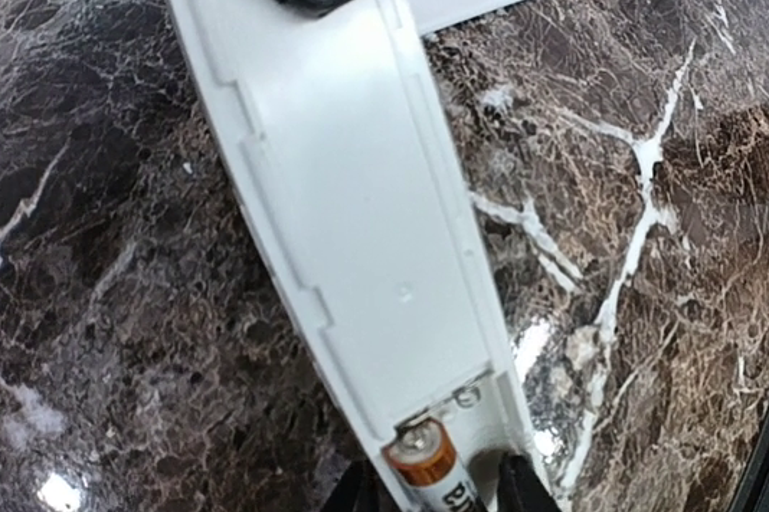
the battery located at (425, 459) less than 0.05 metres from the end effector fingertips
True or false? true
